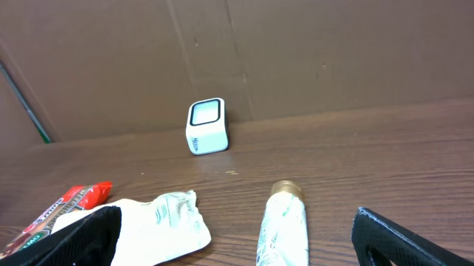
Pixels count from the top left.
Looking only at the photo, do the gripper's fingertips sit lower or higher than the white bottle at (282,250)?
higher

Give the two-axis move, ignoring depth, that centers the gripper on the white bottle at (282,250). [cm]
right by 4.7 / down by 13.4

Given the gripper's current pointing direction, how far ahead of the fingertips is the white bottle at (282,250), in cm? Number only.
9.6

